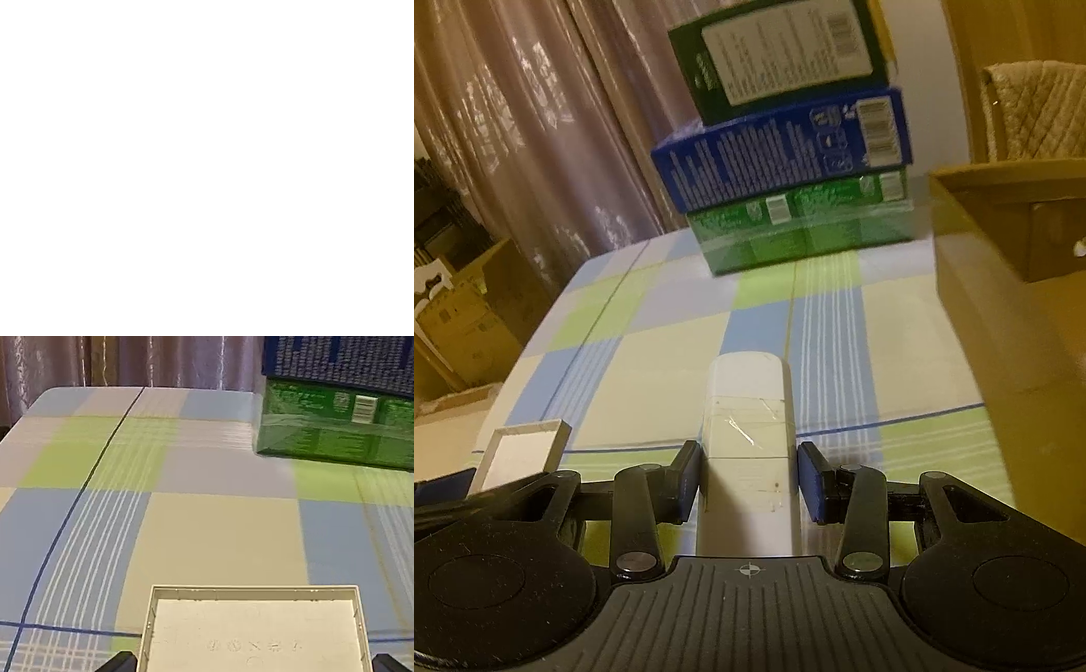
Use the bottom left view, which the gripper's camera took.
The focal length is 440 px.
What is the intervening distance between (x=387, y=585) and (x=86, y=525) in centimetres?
26.8

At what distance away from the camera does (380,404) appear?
17.54 inches

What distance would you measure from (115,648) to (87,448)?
28.1 cm

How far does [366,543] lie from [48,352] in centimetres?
136.3

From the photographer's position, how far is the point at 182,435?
0.53 metres

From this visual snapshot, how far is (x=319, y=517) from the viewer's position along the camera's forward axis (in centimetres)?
40.9

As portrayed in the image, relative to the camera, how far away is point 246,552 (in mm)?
366

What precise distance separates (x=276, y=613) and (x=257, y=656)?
20 mm

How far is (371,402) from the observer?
0.44 meters

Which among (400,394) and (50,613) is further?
(400,394)

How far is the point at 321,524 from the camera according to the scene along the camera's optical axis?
40.0 cm

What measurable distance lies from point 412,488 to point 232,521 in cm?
22.4

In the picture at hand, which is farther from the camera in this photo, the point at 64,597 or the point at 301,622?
the point at 64,597

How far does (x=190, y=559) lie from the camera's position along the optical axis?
356 mm

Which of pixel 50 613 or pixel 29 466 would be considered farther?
pixel 29 466

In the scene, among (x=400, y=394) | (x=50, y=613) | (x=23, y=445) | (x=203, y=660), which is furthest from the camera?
(x=23, y=445)

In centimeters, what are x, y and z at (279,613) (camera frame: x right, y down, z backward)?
(2.8, 4.2, -16.3)

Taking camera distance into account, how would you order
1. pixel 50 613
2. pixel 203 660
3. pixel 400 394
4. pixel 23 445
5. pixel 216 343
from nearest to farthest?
1. pixel 203 660
2. pixel 50 613
3. pixel 400 394
4. pixel 23 445
5. pixel 216 343

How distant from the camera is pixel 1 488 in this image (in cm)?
43.0

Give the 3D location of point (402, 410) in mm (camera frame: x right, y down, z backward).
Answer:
(213, -110, -443)

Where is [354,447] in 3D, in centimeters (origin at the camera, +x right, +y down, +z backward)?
(16.6, -6.7, -47.6)

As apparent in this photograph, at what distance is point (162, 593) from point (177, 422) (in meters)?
0.41

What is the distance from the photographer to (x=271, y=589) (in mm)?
171
